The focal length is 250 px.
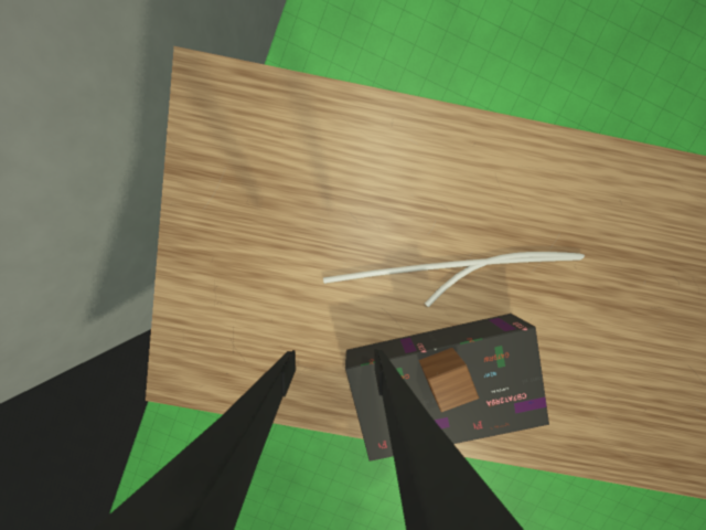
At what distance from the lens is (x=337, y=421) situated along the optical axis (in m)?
0.240

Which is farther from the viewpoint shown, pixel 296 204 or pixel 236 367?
pixel 236 367

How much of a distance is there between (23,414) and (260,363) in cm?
185.5

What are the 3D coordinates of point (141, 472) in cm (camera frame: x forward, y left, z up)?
(25.0, 20.8, -20.4)

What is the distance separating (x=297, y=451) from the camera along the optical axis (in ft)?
0.806

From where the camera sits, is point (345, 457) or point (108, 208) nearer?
point (345, 457)

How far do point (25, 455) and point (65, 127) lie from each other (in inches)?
72.47

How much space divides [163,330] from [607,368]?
402 mm

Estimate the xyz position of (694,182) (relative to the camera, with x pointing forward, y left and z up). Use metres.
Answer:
(0.207, -0.278, 0.067)

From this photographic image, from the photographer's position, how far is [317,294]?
0.729ft

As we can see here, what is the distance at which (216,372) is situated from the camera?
0.233 metres

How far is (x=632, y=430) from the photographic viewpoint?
0.239 metres

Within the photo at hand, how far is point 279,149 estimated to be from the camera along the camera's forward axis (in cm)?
20.5

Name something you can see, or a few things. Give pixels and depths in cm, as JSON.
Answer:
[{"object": "box", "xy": [491, 368], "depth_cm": 19.7}, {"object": "block", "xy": [448, 379], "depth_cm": 17.0}]

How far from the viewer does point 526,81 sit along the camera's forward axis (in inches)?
7.77

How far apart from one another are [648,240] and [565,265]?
0.070 m

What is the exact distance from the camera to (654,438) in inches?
9.48

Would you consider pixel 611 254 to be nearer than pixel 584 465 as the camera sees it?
Yes
